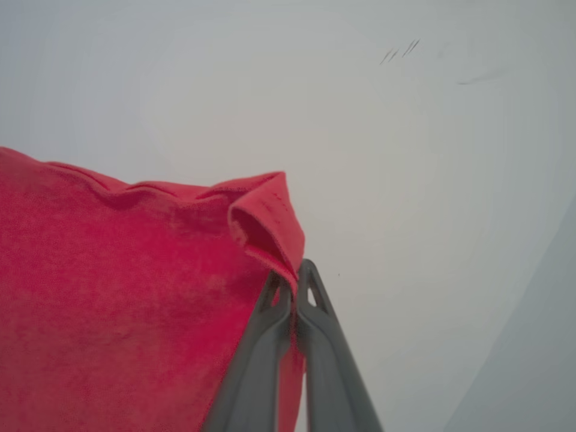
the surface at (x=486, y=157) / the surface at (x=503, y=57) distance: 9 cm
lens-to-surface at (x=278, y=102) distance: 30 cm
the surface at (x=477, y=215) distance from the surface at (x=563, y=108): 12 cm
